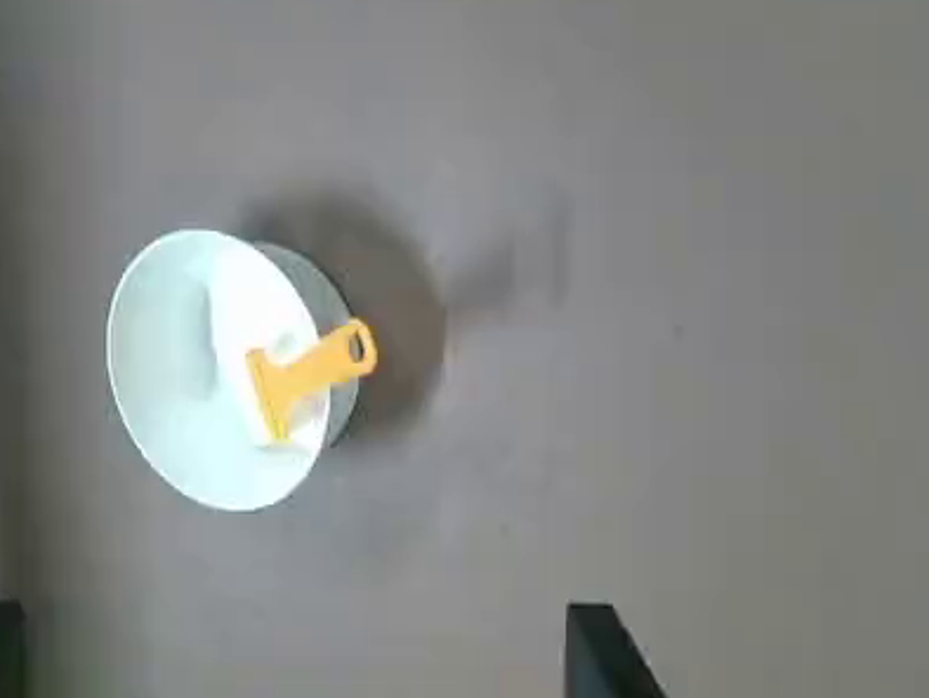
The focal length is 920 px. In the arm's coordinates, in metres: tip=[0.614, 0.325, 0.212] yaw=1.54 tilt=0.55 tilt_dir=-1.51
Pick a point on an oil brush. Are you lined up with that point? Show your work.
Oil brush: at (321, 371)
Going straight down, the gripper lands at: (632, 358)
Offset right in the image ~ -0.099 m
Offset up in the image ~ -0.005 m
Image right, in the arm's axes = (cos(yaw), sin(yaw)) = (cos(1.54), sin(1.54)) = (0.031, 1.000)
Image up, in the arm's axes = (-sin(yaw), cos(yaw)) = (-1.000, 0.031)
Move = offset right * image right + offset up * image up = -0.099 * (0.031, 1.000) + (-0.005) * (-1.000, 0.031) = (0.002, -0.099) m
Target = tip + move = (0.614, 0.325) + (0.002, -0.099) = (0.616, 0.226) m
Length of the move = sqrt(0.002**2 + (-0.099)**2) = 0.099 m
Lined up (within 0.02 m)? 0.099 >= 0.02, so no
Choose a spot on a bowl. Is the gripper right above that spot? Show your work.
Bowl: at (173, 385)
Going straight down, the gripper lands at: (632, 358)
Offset right in the image ~ -0.204 m
Offset up in the image ~ -0.032 m
Image right, in the arm's axes = (cos(yaw), sin(yaw)) = (cos(1.54), sin(1.54)) = (0.031, 1.000)
Image up, in the arm's axes = (-sin(yaw), cos(yaw)) = (-1.000, 0.031)
Move = offset right * image right + offset up * image up = -0.204 * (0.031, 1.000) + (-0.032) * (-1.000, 0.031) = (0.026, -0.205) m
Target = tip + move = (0.614, 0.325) + (0.026, -0.205) = (0.640, 0.120) m
Length of the move = sqrt(0.026**2 + (-0.205)**2) = 0.207 m
Lined up (within 0.02 m)? 0.207 >= 0.02, so no
